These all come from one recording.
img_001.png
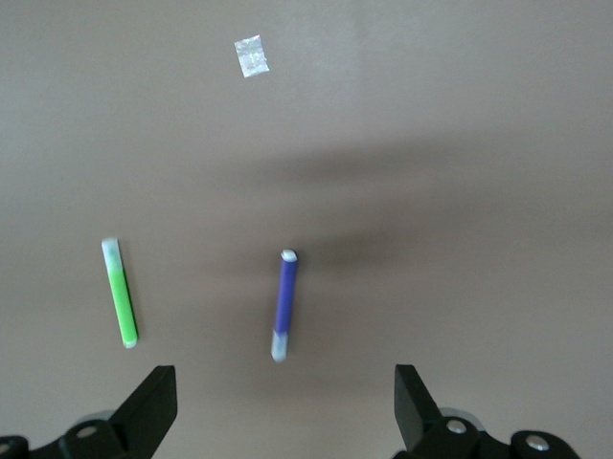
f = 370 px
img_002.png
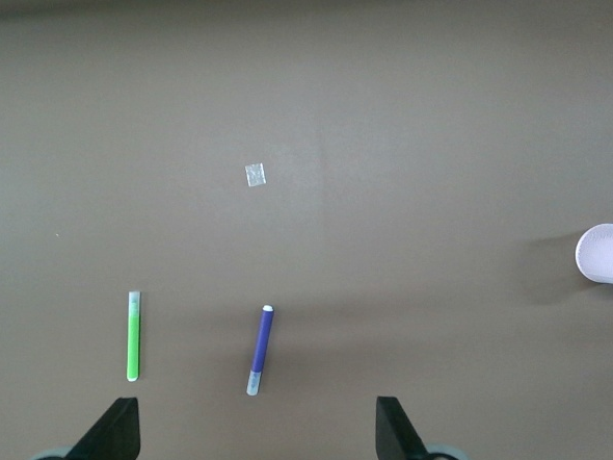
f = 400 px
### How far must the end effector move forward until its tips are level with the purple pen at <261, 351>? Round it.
Approx. 41 centimetres.

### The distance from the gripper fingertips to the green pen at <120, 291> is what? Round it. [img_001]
Around 32 centimetres to the green pen at <120, 291>.

